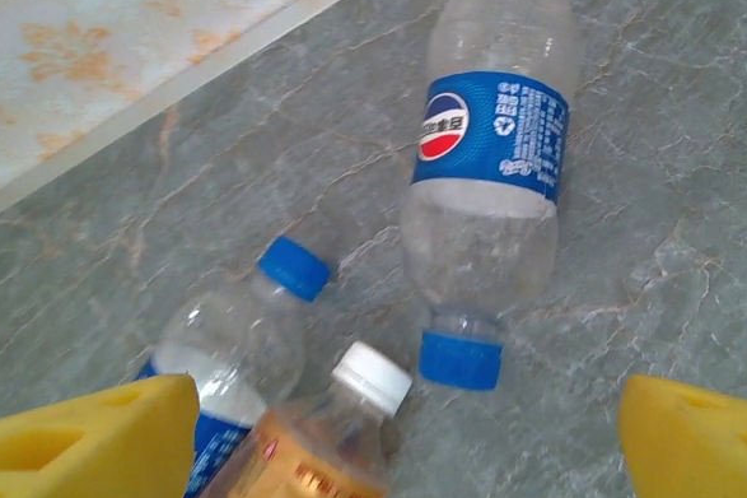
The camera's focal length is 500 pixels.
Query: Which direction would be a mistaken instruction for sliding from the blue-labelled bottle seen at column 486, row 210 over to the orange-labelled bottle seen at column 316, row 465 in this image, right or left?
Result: right
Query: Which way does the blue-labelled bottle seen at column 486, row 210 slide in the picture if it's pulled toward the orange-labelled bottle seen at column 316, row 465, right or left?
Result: left
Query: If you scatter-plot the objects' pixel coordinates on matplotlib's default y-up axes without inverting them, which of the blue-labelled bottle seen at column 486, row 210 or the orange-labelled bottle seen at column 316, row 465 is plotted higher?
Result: the orange-labelled bottle
